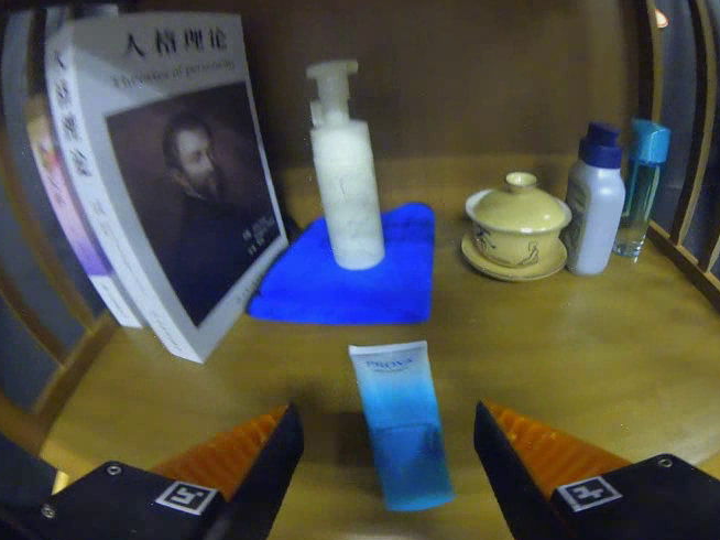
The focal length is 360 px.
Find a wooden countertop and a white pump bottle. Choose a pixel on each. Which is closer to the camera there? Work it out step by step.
Wooden countertop: pixel (617, 368), depth ≈ 18.4 cm
White pump bottle: pixel (346, 169), depth ≈ 23.9 cm
Comparison: 18.4 < 23.9
Answer: wooden countertop
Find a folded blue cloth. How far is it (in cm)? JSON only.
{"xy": [350, 274], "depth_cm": 27.0}
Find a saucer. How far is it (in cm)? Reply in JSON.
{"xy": [514, 272], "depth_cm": 26.2}
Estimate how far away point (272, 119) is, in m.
0.31
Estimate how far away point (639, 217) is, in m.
0.26
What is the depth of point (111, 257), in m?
0.17
